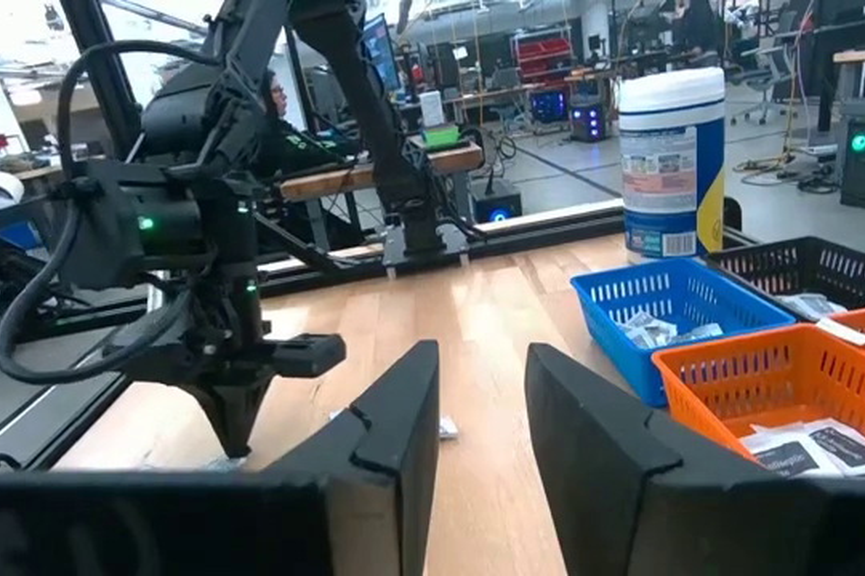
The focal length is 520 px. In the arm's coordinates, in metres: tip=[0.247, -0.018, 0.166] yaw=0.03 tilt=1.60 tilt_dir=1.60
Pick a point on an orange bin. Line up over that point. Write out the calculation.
Orange bin: at (779, 376)
Going straight down, the gripper lands: below the image
Error right in the image ≈ 0.207 m
Error up in the image ≈ 0.227 m
Image right, in the arm's axes = (cos(yaw), sin(yaw)) = (cos(0.03), sin(0.03)) = (1.000, 0.030)
Image up, in the arm's axes = (-sin(yaw), cos(yaw)) = (-0.030, 1.000)
Move = error right × image right + error up × image up = 0.207 × (1.000, 0.030) + 0.227 × (-0.030, 1.000) = (0.200, 0.233) m
Goal = tip + move = (0.247, -0.018) + (0.200, 0.233) = (0.447, 0.215) m
Length of the move = √(0.200² + 0.233²) = 0.307 m
Already lined up (within 0.02 m)? 0.307 ≥ 0.02, so no
